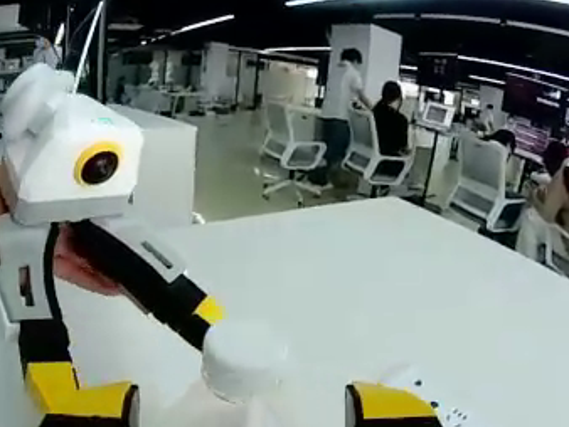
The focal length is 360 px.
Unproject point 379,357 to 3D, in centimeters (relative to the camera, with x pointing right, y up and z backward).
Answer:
(11.2, -16.1, -37.2)

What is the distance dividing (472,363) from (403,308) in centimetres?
13.5

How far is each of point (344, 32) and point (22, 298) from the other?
5852mm

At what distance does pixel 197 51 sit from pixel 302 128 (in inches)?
107.82

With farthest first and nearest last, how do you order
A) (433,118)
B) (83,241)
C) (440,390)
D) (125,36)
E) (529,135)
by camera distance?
(125,36) → (433,118) → (529,135) → (440,390) → (83,241)

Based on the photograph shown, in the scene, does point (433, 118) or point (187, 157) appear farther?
point (433, 118)

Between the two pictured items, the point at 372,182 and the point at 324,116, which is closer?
the point at 372,182

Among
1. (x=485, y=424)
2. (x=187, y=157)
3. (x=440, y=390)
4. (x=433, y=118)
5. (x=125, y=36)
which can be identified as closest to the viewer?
(x=485, y=424)

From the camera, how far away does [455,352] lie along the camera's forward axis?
0.387m

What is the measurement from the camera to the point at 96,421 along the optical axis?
7.1 cm

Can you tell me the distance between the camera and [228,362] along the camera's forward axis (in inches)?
4.72

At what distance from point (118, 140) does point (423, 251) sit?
64.0 centimetres

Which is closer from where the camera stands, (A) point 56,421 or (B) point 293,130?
(A) point 56,421

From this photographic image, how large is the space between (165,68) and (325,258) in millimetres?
5200

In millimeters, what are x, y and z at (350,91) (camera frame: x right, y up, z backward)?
(698, 1233, -3433)

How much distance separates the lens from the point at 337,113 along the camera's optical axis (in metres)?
3.482

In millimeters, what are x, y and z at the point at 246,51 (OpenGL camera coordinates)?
(-523, 2530, -5106)

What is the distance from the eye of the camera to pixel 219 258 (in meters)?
0.548

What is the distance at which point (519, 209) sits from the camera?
6.996ft

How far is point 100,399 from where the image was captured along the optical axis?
82 mm

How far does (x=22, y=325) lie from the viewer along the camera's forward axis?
12.5 cm

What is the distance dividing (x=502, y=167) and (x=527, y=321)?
1.998 metres

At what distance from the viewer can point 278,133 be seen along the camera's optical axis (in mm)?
3259
